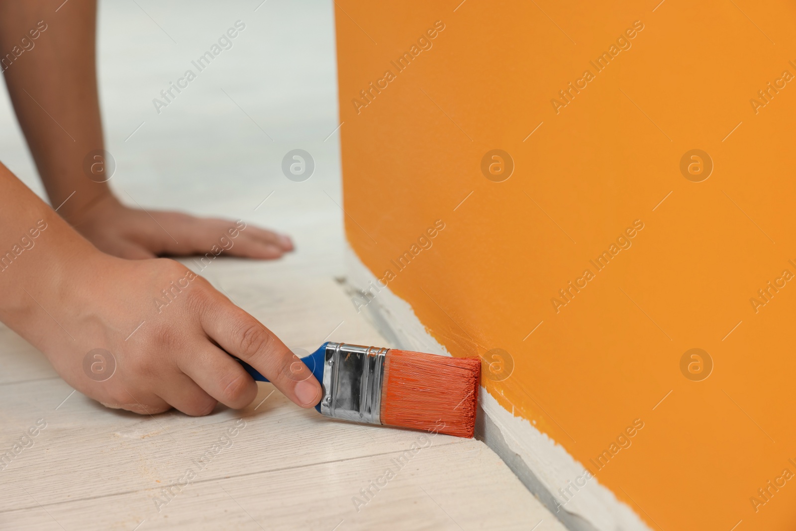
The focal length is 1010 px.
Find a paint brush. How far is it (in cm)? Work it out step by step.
Position in the image: (396, 387)
Edge pixels: (236, 358), (477, 401)
Span in pixels = sqrt((477 - 236)^2 + (401 - 358)^2) = 245 px
True span ≈ 14.7 cm
Depth = focal length * true span / span in pixels = 1010 * 14.7 / 245 = 60.6 cm
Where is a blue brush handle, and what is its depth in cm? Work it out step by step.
Position in the image: (307, 361)
Edge pixels: (247, 371), (322, 365)
Span in pixels = sqrt((322 - 247)^2 + (371 - 365)^2) = 75 px
True span ≈ 4.6 cm
Depth = focal length * true span / span in pixels = 1010 * 4.6 / 75 = 61.9 cm
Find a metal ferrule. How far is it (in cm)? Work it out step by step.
Position in the image: (352, 382)
Edge pixels: (353, 345), (353, 420)
Span in pixels = 420 - 345 = 75 px
True span ≈ 4.6 cm
Depth = focal length * true span / span in pixels = 1010 * 4.6 / 75 = 61.9 cm
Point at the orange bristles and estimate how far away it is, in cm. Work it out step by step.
Position in the image: (431, 392)
Edge pixels: (384, 383), (477, 402)
Span in pixels = sqrt((477 - 384)^2 + (402 - 383)^2) = 95 px
True span ≈ 5.7 cm
Depth = focal length * true span / span in pixels = 1010 * 5.7 / 95 = 60.6 cm
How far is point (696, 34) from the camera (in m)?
0.44
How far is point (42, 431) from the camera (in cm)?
62.9
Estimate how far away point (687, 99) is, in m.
0.44
